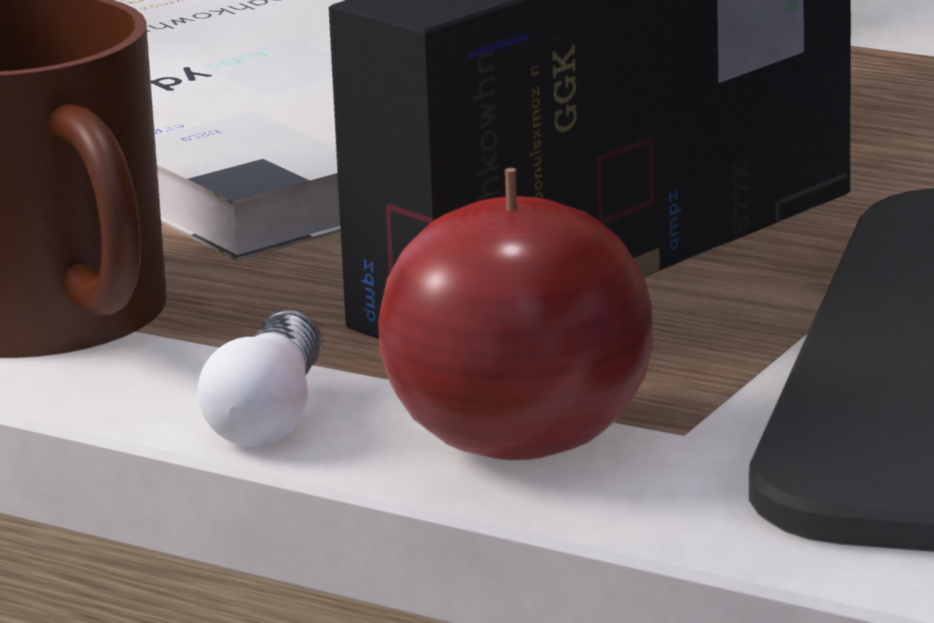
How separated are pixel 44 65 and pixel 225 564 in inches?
6.96

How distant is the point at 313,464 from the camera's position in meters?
0.875

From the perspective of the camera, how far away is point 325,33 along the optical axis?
1.142 m

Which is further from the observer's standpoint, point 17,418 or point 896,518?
point 17,418

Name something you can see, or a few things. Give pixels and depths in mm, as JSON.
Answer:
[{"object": "mug", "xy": [76, 177], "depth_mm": 932}]

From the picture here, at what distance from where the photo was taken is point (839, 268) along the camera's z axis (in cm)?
95.8

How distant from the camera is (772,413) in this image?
2.862 feet

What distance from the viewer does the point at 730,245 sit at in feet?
3.290

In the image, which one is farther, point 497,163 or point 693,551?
point 497,163

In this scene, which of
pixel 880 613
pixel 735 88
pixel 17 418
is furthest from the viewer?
pixel 735 88

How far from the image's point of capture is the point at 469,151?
919 millimetres

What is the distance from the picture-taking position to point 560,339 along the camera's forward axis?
2.747 ft

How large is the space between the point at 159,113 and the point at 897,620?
14.42 inches

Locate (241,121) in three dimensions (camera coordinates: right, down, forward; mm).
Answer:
(-68, -57, 1064)

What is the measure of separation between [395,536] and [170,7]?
1.201ft

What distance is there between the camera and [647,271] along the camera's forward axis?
3.220 ft

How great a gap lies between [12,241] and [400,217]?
0.103 meters

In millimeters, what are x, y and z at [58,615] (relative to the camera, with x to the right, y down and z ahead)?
(-297, 221, 2578)
